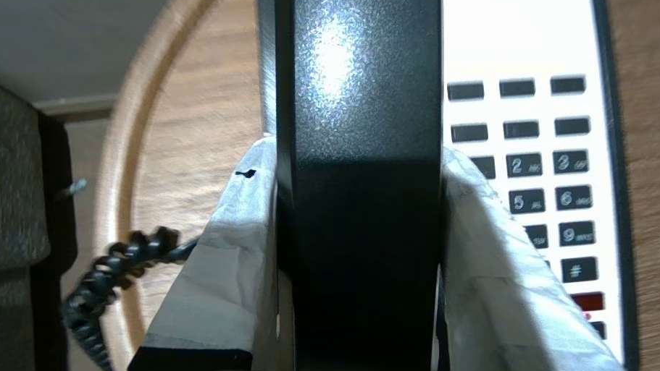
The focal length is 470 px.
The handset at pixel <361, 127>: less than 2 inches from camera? No.
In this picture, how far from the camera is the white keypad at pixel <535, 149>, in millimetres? About 222 millimetres.
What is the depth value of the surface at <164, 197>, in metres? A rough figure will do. About 0.23 metres.
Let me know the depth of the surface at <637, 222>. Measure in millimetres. About 265 millimetres.
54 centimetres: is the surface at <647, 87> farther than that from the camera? No.
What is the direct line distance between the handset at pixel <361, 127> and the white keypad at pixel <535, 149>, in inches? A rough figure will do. About 6 inches.
